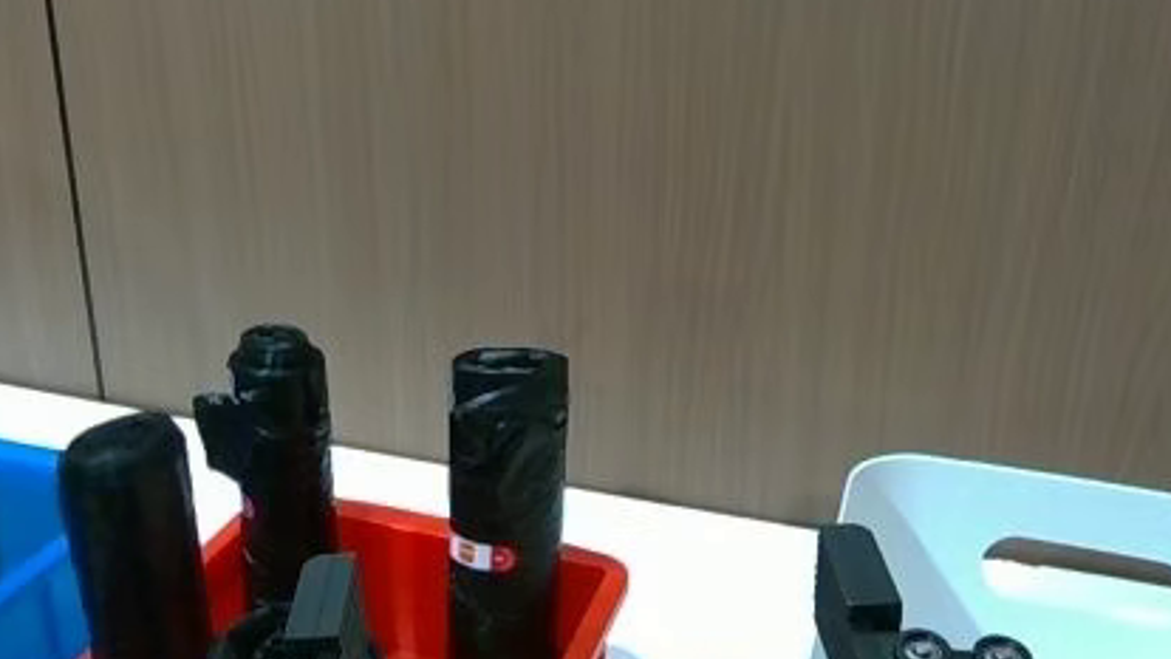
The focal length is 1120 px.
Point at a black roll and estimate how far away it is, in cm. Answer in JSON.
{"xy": [507, 414], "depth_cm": 41.3}
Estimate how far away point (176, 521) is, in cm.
36.8
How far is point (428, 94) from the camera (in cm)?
60.6
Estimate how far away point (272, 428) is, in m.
0.44
